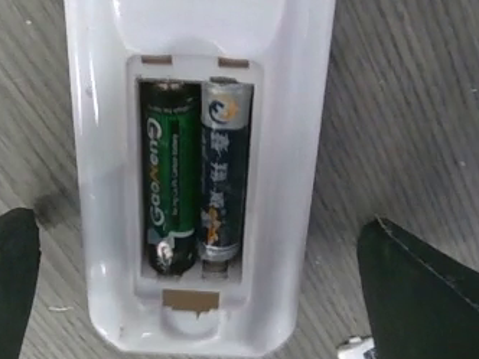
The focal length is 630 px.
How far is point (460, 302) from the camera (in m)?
0.09
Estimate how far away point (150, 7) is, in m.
0.11
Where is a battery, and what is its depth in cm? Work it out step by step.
Pixel: (169, 105)
Endpoints: (143, 178), (198, 178)
Size in the image = 198 - 143 = 55 px
True size ≈ 1.1 cm
Depth = focal length · true size / size in the image = 630 · 1.1 / 55 = 12.6 cm
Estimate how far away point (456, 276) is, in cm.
10.0
